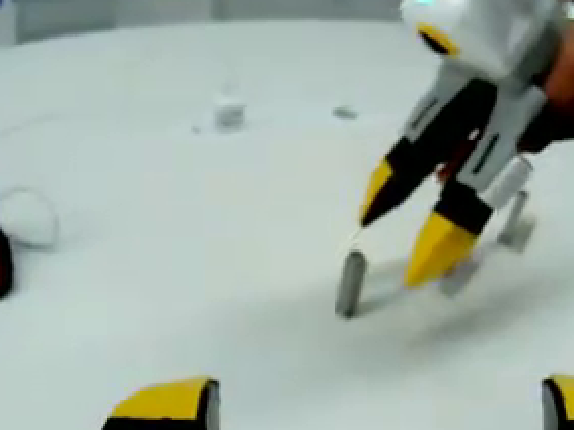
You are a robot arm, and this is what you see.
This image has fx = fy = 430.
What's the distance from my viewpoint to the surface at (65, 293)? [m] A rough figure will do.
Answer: 0.31
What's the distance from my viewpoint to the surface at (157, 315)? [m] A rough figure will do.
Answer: 0.30
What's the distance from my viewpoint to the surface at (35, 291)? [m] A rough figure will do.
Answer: 0.30
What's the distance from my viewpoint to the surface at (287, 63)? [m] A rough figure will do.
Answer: 0.75
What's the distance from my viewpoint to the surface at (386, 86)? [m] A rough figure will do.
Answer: 0.70
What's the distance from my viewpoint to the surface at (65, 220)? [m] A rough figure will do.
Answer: 0.37
